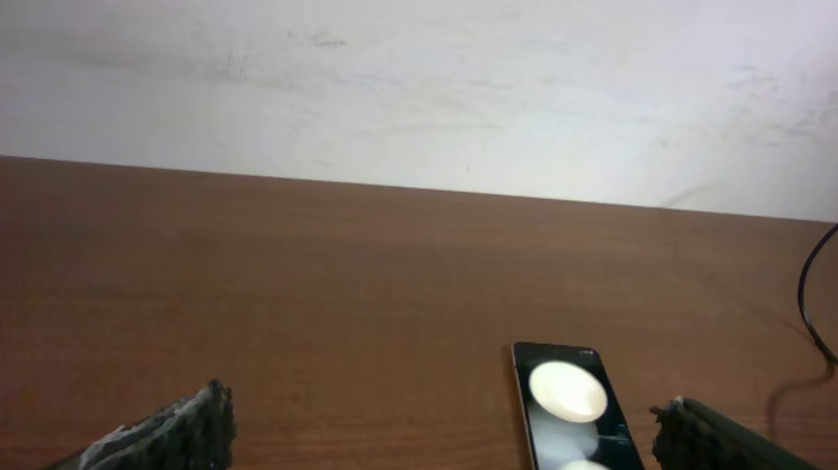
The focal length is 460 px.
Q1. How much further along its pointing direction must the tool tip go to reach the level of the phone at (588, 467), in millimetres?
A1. Approx. 124 millimetres.

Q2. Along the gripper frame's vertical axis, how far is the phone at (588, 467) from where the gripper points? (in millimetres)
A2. Go 166 millimetres down.

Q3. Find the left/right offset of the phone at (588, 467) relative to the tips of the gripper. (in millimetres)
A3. Should be 82 millimetres right.

